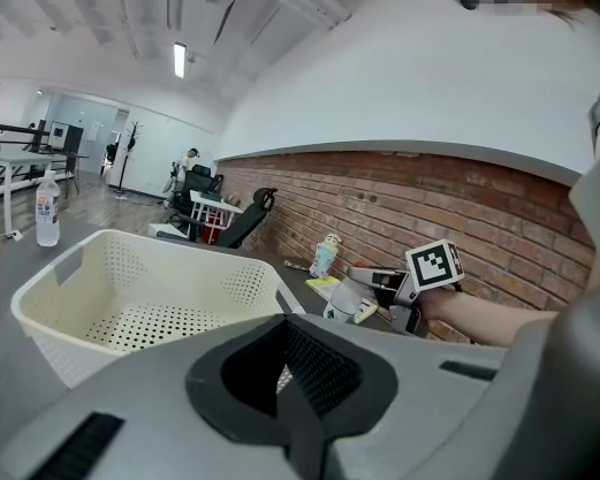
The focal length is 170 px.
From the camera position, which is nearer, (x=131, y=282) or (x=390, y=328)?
(x=131, y=282)

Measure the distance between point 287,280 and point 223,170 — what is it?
3.387m

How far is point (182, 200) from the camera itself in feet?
7.974

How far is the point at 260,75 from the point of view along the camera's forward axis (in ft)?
7.783

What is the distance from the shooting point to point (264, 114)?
1.709 m

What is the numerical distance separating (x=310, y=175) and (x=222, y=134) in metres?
3.958

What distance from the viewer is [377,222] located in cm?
76.7

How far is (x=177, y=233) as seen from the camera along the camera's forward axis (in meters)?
1.798

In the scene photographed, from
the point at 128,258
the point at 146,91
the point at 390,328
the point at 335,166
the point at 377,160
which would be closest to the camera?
the point at 128,258

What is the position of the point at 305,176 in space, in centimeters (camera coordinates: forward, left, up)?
(120.4, -4.6, 45.4)

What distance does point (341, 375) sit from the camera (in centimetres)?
6.7

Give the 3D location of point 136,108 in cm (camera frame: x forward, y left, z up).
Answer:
(242.4, 381.9, 311.4)

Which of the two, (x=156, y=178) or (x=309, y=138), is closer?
(x=309, y=138)

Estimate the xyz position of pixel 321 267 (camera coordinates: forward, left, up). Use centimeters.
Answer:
(80.8, -10.2, -12.9)

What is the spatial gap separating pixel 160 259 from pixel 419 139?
2.800 ft

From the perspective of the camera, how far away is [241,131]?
2.335 m

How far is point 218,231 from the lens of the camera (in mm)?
2542

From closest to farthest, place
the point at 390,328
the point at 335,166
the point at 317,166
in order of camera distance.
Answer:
the point at 390,328, the point at 335,166, the point at 317,166

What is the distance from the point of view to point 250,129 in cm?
198.4

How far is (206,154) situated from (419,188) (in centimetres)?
486.0

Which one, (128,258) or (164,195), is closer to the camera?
(128,258)

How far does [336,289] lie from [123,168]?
17.184 feet

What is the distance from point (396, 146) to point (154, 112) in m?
5.153
